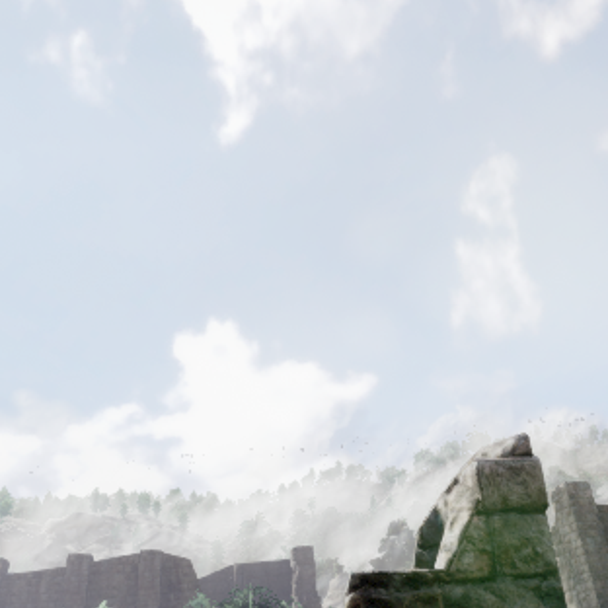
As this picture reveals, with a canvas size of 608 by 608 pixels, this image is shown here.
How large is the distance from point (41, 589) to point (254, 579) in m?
15.7

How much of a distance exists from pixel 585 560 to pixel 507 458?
80.7ft

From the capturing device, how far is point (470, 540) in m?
3.40

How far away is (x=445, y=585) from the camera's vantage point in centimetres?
324

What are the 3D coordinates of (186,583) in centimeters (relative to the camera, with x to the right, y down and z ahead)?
(-708, 1831, 4131)

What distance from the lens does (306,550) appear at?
153 ft

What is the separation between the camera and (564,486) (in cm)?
2553

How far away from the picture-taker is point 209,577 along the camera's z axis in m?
50.1

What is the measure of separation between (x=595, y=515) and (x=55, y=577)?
3311 cm

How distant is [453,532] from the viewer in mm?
3480

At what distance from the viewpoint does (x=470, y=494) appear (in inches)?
143

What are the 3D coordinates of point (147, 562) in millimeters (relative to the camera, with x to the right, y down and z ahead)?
(-9500, 16873, 41594)

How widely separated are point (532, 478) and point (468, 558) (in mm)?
696

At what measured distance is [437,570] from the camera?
329 cm

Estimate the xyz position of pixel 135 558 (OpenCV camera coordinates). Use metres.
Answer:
(-10.32, 16.76, 42.05)

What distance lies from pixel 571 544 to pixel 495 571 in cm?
2540

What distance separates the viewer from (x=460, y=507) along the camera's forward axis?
361 cm
